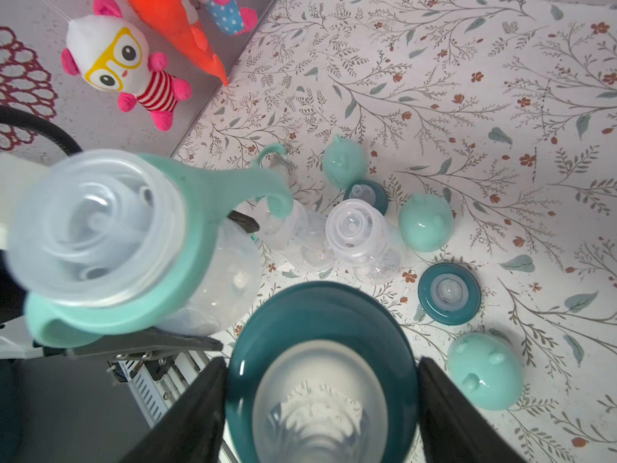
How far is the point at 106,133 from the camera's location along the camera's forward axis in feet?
1.94

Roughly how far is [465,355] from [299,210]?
0.22 metres

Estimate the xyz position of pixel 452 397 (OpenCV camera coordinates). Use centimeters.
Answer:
(4.2, 4.5, 7.3)

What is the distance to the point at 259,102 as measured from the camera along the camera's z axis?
0.55 m

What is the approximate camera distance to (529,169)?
0.31m

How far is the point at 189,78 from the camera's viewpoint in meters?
0.59

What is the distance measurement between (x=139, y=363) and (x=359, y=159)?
505 mm

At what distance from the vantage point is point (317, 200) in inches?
16.73

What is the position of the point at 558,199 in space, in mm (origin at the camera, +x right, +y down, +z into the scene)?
(295, -35, 287)

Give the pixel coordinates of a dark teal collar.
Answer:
(322,316)

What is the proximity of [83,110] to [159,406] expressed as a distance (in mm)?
549

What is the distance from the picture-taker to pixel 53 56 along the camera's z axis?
48.2 centimetres

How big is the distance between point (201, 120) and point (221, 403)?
0.64 meters

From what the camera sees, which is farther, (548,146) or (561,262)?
(548,146)

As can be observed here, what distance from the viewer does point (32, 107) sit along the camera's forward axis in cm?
49.5

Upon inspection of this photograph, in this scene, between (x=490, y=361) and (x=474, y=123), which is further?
(x=474, y=123)

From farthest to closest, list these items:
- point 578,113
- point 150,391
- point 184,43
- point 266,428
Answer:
point 184,43, point 150,391, point 578,113, point 266,428

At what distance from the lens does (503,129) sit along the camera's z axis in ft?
1.09
